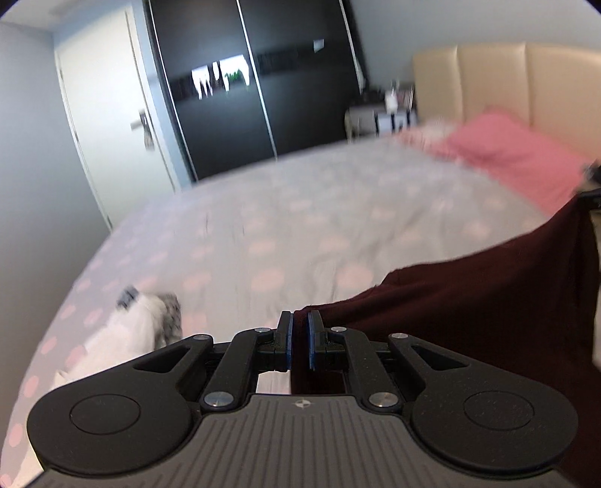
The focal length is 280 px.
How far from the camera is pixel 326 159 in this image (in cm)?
126.7

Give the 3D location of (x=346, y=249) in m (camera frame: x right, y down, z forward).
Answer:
(0.094, -0.003, 0.595)

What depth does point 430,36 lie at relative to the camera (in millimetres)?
1218

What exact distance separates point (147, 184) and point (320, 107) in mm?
1651

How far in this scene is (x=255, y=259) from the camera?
0.637m

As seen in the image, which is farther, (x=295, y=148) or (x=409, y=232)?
(x=295, y=148)

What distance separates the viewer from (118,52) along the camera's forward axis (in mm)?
1508

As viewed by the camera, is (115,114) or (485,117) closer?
(485,117)

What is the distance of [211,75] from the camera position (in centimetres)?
188.7

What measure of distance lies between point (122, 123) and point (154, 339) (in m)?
2.259

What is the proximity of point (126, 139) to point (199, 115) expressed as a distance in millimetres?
668

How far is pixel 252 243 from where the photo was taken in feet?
2.324

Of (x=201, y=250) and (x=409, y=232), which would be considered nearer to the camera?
(x=409, y=232)

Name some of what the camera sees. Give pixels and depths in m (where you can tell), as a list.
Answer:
- dark maroon garment (488, 308)
- bedsheet (282, 225): 0.754 m
- white door (105, 113): 1.733 m
- cluttered bedside table (387, 113): 1.600 m
- cream padded headboard (526, 79)
- pink pillow (526, 158): 0.652 m

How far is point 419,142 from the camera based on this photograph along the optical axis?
3.863 feet

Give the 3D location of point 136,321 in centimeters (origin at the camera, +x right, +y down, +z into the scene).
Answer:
(-26.9, 11.5, 38.9)

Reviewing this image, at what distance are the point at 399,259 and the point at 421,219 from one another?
0.174 m

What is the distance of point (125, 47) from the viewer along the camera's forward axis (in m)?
1.508
